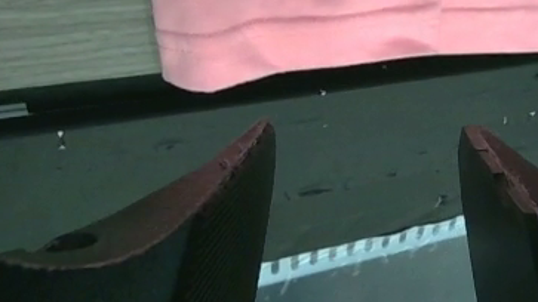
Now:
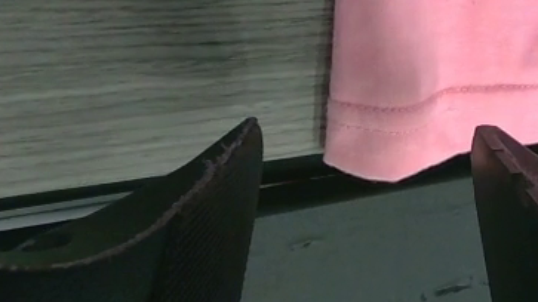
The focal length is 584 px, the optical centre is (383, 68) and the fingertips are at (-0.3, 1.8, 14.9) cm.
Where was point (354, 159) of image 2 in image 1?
[179, 75]
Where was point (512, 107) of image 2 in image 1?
[316, 35]
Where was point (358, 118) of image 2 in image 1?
[175, 42]
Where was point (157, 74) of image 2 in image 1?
[10, 9]
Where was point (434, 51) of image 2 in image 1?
out of view
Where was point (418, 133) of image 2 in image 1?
[227, 55]
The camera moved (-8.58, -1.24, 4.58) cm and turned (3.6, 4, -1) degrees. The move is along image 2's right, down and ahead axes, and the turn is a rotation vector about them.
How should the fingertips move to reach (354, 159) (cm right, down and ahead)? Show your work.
In image 1: (179, 75)
Lens distortion: small
Without the rotation = (179, 75) rotated by (-3.6, -4, 1) degrees = (131, 108)
Shift in x = 131 - 354 = -223 px
Pixels from centre = 131 - 383 = -252 px
Depth = (focal length * move right - pixels from centre * move ahead) / shift = (584 * (-8.58) - (-252) * 4.58) / (-223) = (-5010.72 - (-1154.16)) / (-223) = -3856.56 / (-223) = 17.3 cm
Right of the camera = (x - centre x) * depth / focal length = (354 - 383) * 17.3 / 584 = -0.9 cm
Down from the camera = (y - centre y) * depth / focal length = (159 - 68) * 17.3 / 584 = 2.7 cm
Offset = (right, down, depth) - fingertips = (-0.9, 2.7, 17.3) - (-0.3, 1.8, 14.9) = (-0.6, 0.9, 2.4) cm
Between the fingers? no
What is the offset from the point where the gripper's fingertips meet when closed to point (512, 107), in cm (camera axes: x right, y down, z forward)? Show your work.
In image 1: (316, 35)
Lens distortion: small
Without the rotation = (316, 35) rotated by (-3.6, -4, 1) degrees = (275, 70)
Shift in x = 275 - 512 = -237 px
Pixels from centre = 275 - 383 = -108 px
Depth = (focal length * move right - pixels from centre * move ahead) / shift = (584 * (-8.58) - (-108) * 4.58) / (-237) = (-5010.72 - (-494.64)) / (-237) = -4516.08 / (-237) = 19.1 cm
Right of the camera = (x - centre x) * depth / focal length = (512 - 383) * 19.1 / 584 = 4.2 cm
Down from the camera = (y - centre y) * depth / focal length = (107 - 68) * 19.1 / 584 = 1.3 cm
Offset = (right, down, depth) - fingertips = (4.2, 1.3, 19.1) - (-0.3, 1.8, 14.9) = (4.5, -0.5, 4.2) cm
Between the fingers? no
